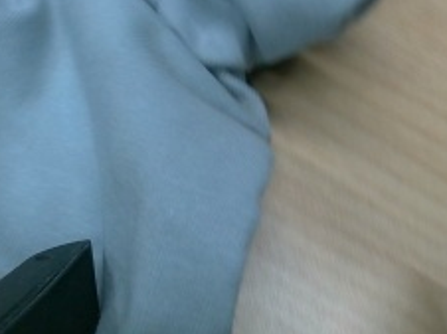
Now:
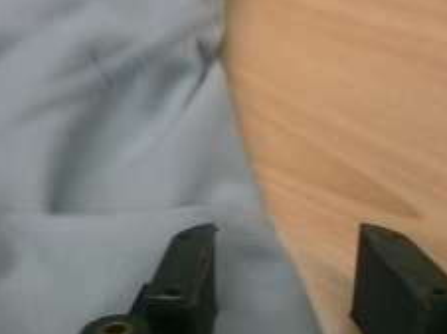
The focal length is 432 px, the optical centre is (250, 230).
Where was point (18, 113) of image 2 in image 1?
out of view
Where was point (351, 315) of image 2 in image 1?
moved
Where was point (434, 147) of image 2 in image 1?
out of view
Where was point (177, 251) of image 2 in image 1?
on the gripper
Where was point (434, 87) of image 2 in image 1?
out of view
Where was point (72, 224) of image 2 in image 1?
out of view
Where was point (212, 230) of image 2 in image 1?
moved
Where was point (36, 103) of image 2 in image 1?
out of view
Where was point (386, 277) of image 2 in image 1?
on the gripper
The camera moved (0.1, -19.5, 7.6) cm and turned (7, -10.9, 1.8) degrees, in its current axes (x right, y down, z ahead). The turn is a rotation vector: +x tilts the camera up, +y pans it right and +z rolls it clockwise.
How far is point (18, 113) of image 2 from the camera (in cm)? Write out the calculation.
Match in image 1: out of view, so can't triangulate
Depth by eye ~ 16.5 cm
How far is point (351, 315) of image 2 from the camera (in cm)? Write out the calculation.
Match in image 1: it moved, so can't triangulate
Depth by eye ~ 10.1 cm
